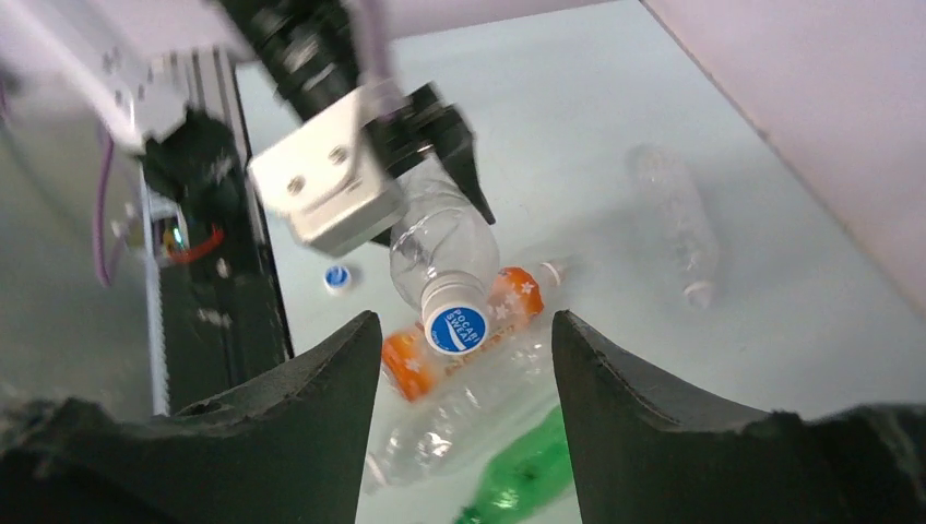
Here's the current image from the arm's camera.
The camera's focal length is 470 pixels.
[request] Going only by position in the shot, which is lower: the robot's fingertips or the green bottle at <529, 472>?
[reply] the green bottle at <529, 472>
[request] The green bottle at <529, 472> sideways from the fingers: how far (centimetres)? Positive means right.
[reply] +5.5
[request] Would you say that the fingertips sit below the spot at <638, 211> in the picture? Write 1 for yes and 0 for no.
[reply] 1
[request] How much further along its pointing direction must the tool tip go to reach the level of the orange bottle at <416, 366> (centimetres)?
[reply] 12.0
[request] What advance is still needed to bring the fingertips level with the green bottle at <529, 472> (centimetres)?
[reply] 3.7
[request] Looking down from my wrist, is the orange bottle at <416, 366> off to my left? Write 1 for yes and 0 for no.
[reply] 1
